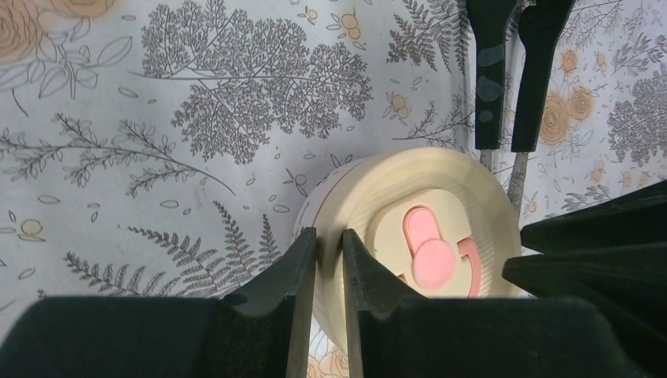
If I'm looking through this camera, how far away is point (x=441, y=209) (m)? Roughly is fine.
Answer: About 0.16 metres.
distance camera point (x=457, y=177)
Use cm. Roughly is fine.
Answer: About 17 centimetres.
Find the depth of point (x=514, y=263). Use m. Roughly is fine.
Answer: About 0.16 metres.
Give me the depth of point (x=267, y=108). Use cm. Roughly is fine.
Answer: About 19 centimetres.
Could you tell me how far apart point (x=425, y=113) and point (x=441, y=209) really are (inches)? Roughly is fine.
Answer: About 4 inches.
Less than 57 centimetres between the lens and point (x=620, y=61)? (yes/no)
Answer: Yes.
